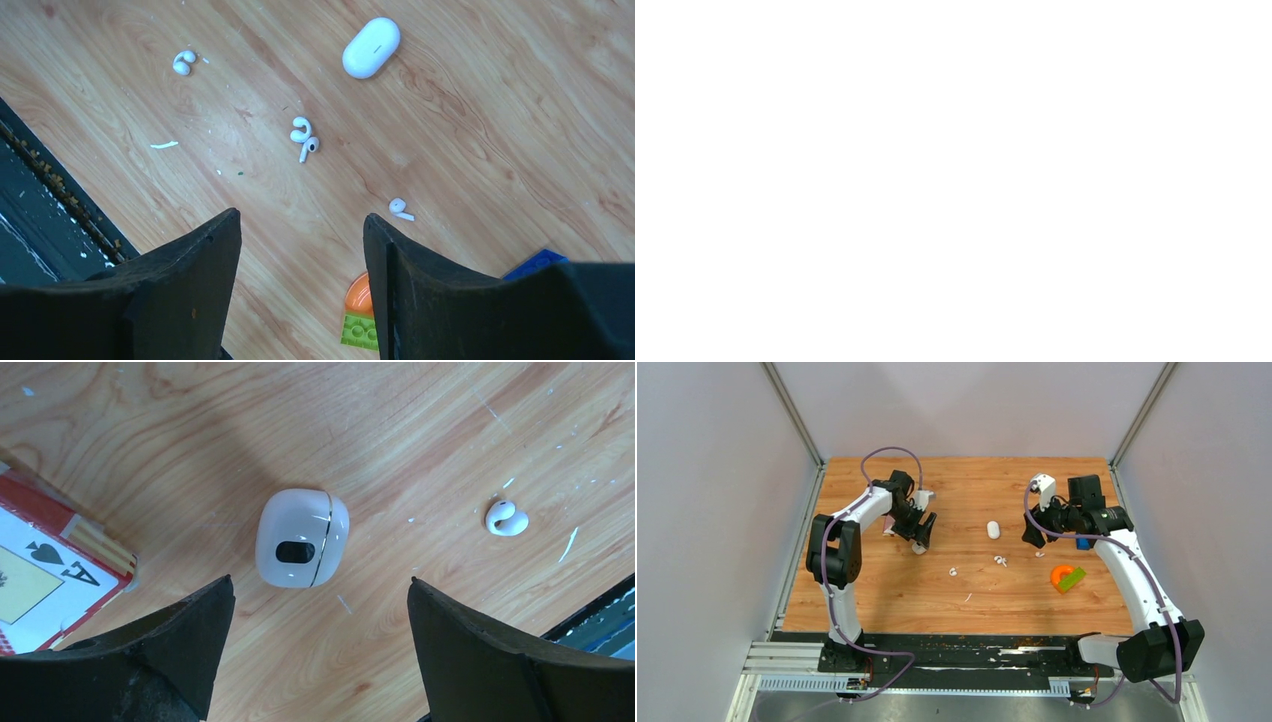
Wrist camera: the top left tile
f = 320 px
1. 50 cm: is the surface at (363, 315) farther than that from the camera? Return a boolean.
False
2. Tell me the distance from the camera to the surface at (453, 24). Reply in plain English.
From the look of it, the surface at (453, 24) is 33.8 cm from the camera.
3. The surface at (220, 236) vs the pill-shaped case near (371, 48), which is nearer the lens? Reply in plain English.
Of the pill-shaped case near (371, 48) and the surface at (220, 236), the one nearer the lens is the surface at (220, 236).
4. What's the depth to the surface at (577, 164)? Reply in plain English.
The picture puts the surface at (577, 164) at a depth of 33.3 cm.
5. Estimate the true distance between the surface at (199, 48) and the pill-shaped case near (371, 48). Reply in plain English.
distance from the surface at (199, 48) to the pill-shaped case near (371, 48) is roughly 19.1 cm
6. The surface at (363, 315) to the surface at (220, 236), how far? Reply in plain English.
As the crow flies, the surface at (363, 315) to the surface at (220, 236) is 25.9 cm.
